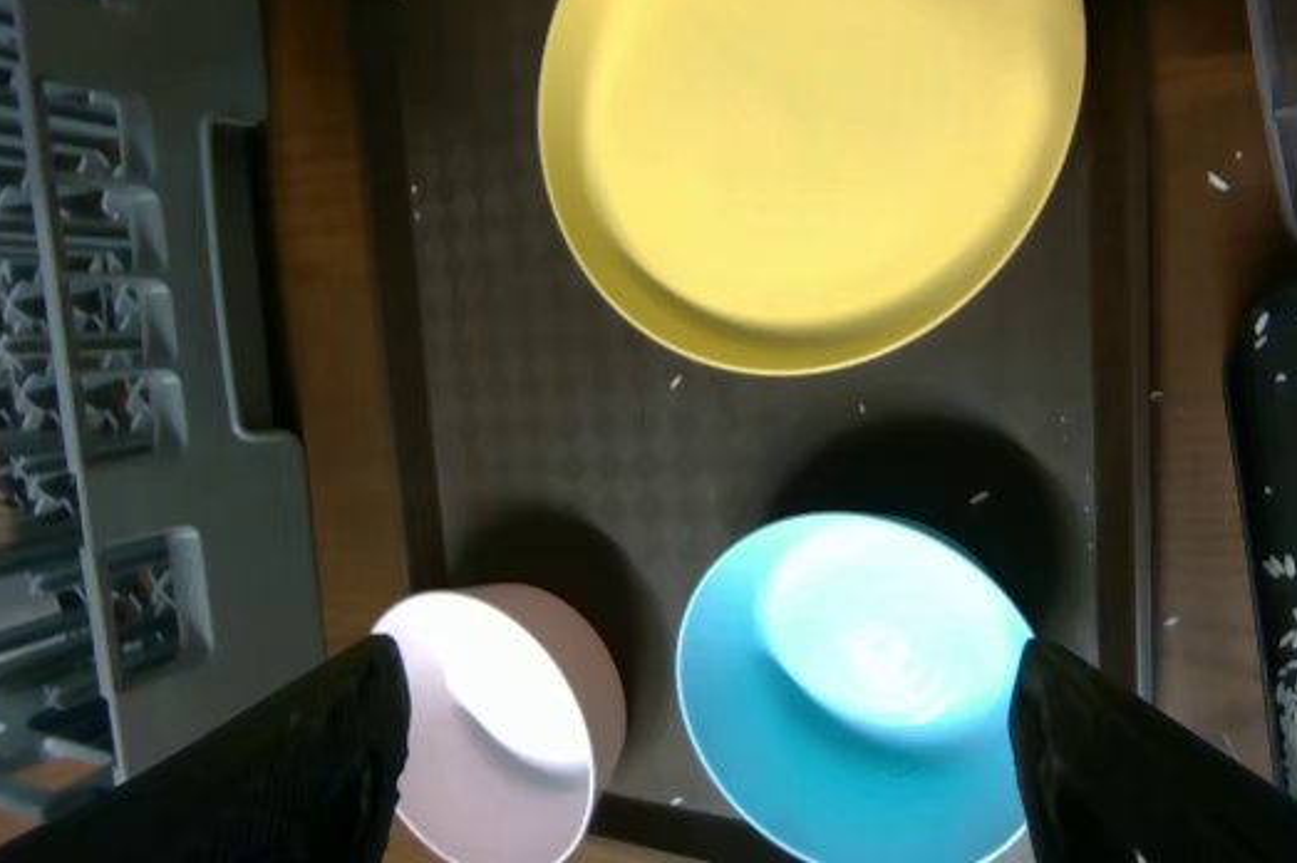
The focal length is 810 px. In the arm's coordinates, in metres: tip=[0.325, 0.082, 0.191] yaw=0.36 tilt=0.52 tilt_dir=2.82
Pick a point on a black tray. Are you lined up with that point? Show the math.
Black tray: pixel (616, 467)
Going straight down, the gripper lands at: (936, 457)
Gap right in the image: about -0.125 m
Gap up in the image: about -0.014 m
Image right, in the arm's axes = (cos(yaw), sin(yaw)) = (cos(0.36), sin(0.36)) = (0.936, 0.352)
Image up, in the arm's axes = (-sin(yaw), cos(yaw)) = (-0.352, 0.936)
Move = gap right * image right + gap up * image up = -0.125 * (0.936, 0.352) + (-0.014) * (-0.352, 0.936) = (-0.112, -0.057) m
Target = tip + move = (0.325, 0.082) + (-0.112, -0.057) = (0.213, 0.025) m
Length of the move = sqrt((-0.112)^2 + (-0.057)^2) = 0.126 m
Lined up (within 0.02 m)? 0.126 >= 0.02, so no
